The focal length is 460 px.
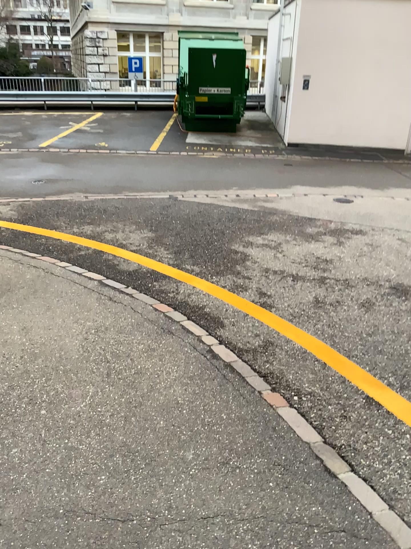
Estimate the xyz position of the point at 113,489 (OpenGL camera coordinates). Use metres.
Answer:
(-0.38, -0.93, -1.92)

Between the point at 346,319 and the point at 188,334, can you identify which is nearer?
the point at 188,334

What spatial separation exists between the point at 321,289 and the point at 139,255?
1.77 m

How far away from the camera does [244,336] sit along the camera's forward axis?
3143 millimetres

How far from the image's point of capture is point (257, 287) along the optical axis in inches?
154

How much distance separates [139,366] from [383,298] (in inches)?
84.5

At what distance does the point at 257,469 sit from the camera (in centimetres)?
204

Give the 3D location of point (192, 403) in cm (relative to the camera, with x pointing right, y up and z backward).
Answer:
(-6, -72, -245)

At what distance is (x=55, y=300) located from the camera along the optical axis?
3496 millimetres

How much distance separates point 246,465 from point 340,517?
17.3 inches

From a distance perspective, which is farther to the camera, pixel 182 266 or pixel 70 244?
pixel 70 244

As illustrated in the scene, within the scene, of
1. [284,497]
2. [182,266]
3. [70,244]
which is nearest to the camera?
[284,497]

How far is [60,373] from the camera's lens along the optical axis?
8.71ft

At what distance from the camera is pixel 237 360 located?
9.36ft

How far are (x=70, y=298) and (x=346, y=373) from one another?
2092 millimetres

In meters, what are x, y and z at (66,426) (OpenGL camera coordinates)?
(-0.68, -0.78, -2.25)

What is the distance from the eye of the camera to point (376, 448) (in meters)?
2.21

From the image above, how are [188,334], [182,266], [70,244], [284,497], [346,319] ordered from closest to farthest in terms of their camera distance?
[284,497], [188,334], [346,319], [182,266], [70,244]

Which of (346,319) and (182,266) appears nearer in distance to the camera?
(346,319)

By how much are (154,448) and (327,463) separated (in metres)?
0.80

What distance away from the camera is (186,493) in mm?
1913

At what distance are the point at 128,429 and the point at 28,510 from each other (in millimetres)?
571

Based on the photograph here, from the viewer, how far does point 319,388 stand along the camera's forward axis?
8.67ft
